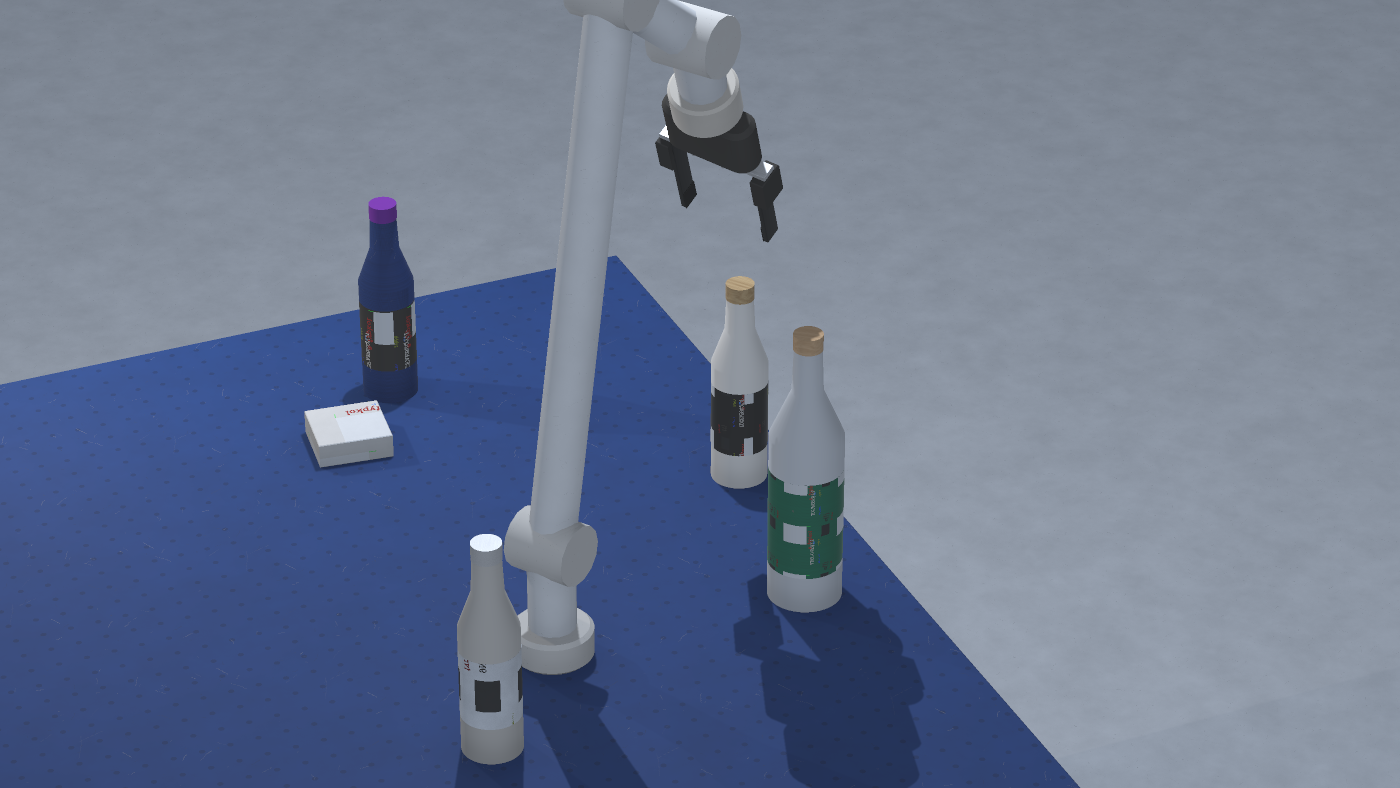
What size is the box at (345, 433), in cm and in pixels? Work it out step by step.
Actual size: about 8.4 cm
Endpoints: (309, 439), (388, 427)
Size in the image = sqrt((388 - 309)^2 + (439 - 427)^2) = 80 px
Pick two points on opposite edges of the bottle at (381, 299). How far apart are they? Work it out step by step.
Actual size: about 6.0 cm
Endpoints: (359, 301), (414, 298)
Size in the image = sqrt((414 - 359)^2 + (301 - 298)^2) = 55 px
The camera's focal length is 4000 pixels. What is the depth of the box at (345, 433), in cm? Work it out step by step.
Depth = focal length * actual size / size in the image = 4000 * 8.4 / 80 = 420.0 cm
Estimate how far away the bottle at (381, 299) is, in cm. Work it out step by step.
Depth = focal length * actual size / size in the image = 4000 * 6.0 / 55 = 436.4 cm
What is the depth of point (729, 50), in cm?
376.9
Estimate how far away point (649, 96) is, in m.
6.717
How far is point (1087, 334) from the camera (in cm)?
603.1
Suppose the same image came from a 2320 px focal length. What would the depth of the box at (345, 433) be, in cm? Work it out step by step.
Depth = focal length * actual size / size in the image = 2320 * 8.4 / 80 = 243.6 cm
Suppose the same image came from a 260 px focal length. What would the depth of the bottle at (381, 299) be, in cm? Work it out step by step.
Depth = focal length * actual size / size in the image = 260 * 6.0 / 55 = 28.4 cm
